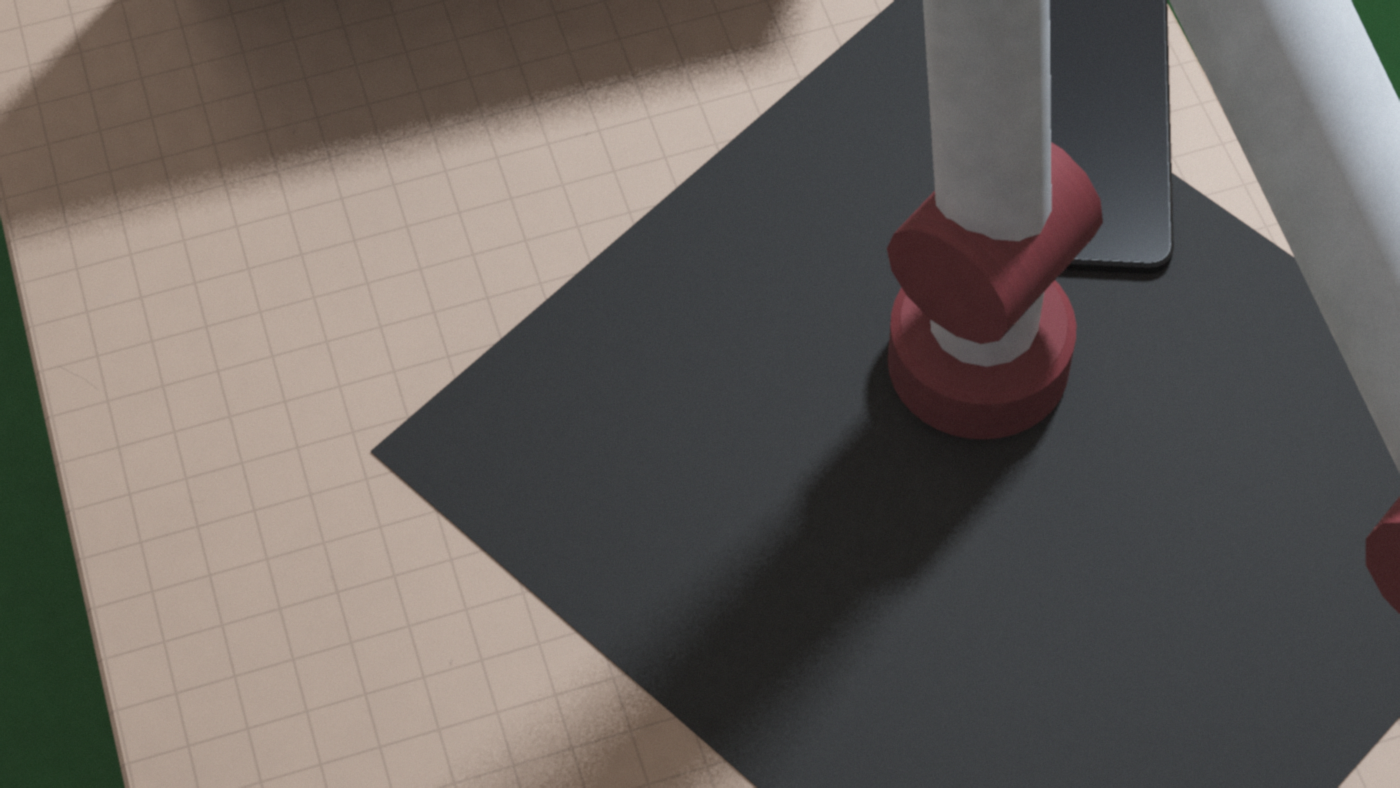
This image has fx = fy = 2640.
Query: Can you tell if the surface at 881,292 is more than 550 mm away from the camera?
Result: Yes.
Query: What's the extra depth of the surface at 1363,0 beyond the surface at 948,351, in millimeters?
Result: About 1231 mm.
Query: please estimate depth for the surface at 1005,203
In millimeters, please.
Result: About 968 mm.
